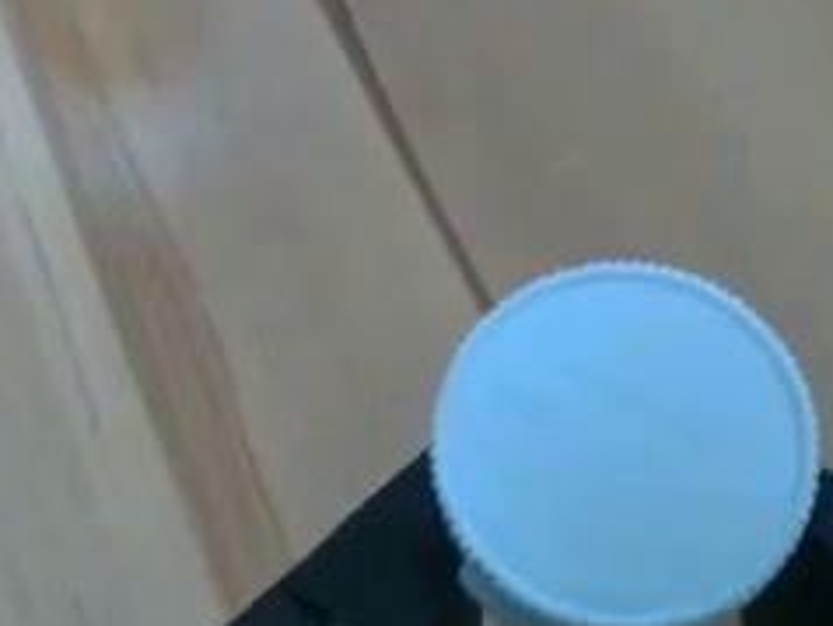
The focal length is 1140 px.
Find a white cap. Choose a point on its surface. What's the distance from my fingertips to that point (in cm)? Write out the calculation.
Where the fingertips would meet: at (636, 494), depth ≈ 10.9 cm
White cap: at (628, 424), depth ≈ 7.8 cm
Forward = object depth − fingertip depth = 7.8 − 10.9 = -3.1 cm
Right of the fingertips ≈ -0.4 cm
Down from the fingertips ≈ -1.0 cm
Distance = √(forward² + right² + down²) = √((-3.1)² + (-0.4)² + (-1.0)²) = 3.3 cm
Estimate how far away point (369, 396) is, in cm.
14.3
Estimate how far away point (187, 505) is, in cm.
13.9
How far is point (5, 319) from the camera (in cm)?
15.0
